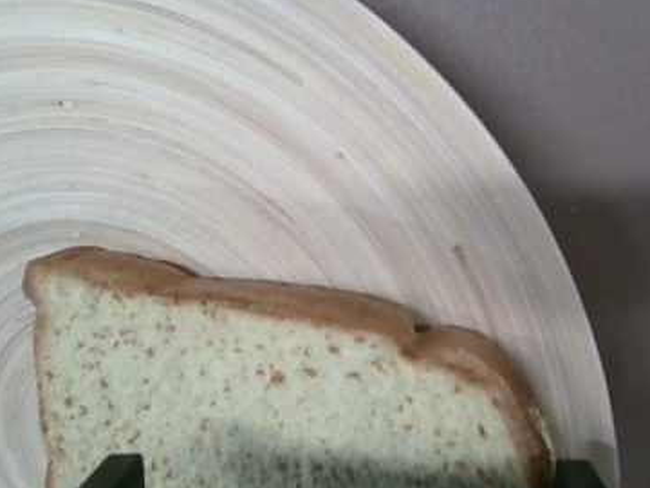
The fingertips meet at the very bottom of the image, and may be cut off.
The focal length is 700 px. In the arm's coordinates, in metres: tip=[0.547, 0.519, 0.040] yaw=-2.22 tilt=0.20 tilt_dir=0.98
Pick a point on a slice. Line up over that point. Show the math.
Slice: pixel (289, 441)
Spot straight below the gripper: (356, 474)
Gap right in the picture ≈ -0.015 m
Gap up in the picture ≈ 0.007 m
Picture right, in the arm's axes = (cos(yaw), sin(yaw)) = (cos(-2.22), sin(-2.22)) = (-0.605, -0.797)
Picture up, in the arm's axes = (-sin(yaw), cos(yaw)) = (0.797, -0.605)
Move = gap right × picture right + gap up × picture up = -0.015 × (-0.605, -0.797) + 0.007 × (0.797, -0.605) = (0.015, 0.008) m
Target = tip + move = (0.547, 0.519) + (0.015, 0.008) = (0.562, 0.527) m
Distance to move = √(0.015² + 0.008²) = 0.017 m
Already lined up (within 0.02 m)? 0.017 < 0.02, so yes
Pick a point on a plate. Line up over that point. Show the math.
Plate: pixel (91, 145)
Spot straight below the gripper: (356, 474)
Gap right in the picture ≈ -0.076 m
Gap up in the picture ≈ 0.078 m
Picture right, in the arm's axes = (cos(yaw), sin(yaw)) = (cos(-2.22), sin(-2.22)) = (-0.605, -0.797)
Picture up, in the arm's axes = (-sin(yaw), cos(yaw)) = (0.797, -0.605)
Move = gap right × picture right + gap up × picture up = -0.076 × (-0.605, -0.797) + 0.078 × (0.797, -0.605) = (0.108, 0.013) m
Target = tip + move = (0.547, 0.519) + (0.108, 0.013) = (0.655, 0.532) m
Distance to move = √(0.108² + 0.013²) = 0.109 m
Already lined up (within 0.02 m)? 0.109 ≥ 0.02, so no
